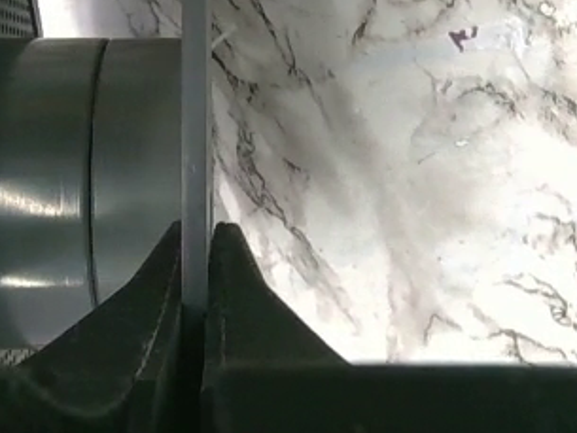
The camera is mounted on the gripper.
Find the distance between pixel (392, 34) and the camera.
Answer:
about 25.1 centimeters
Can you measure pixel (313, 259) to pixel (511, 44)?
Answer:
about 12.4 centimeters
Any idea how far pixel (392, 34) is from pixel (415, 333)?
Answer:
about 13.0 centimeters
From the camera, how far is pixel (367, 91)?
Answer:
about 26.6 centimeters
So is pixel (415, 333) further from the camera than 10 centimeters, would you say? True or false?
Answer:
true
What's the camera depth reading for pixel (432, 137)?
Answer:
about 26.7 centimeters
Do you think pixel (313, 259) or pixel (511, 44) is closer to the camera?
Answer:
pixel (511, 44)
